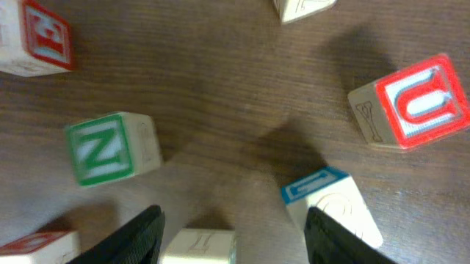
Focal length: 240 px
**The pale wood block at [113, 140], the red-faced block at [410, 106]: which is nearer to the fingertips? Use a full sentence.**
Of the red-faced block at [410, 106] and the pale wood block at [113, 140], the fingertips are closer to the pale wood block.

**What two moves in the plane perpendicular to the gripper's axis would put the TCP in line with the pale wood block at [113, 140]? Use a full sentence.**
In gripper coordinates, pointing the fingers straight at the pale wood block at [113, 140] calls for a shift of 0.057 m to the left and 0.020 m up.

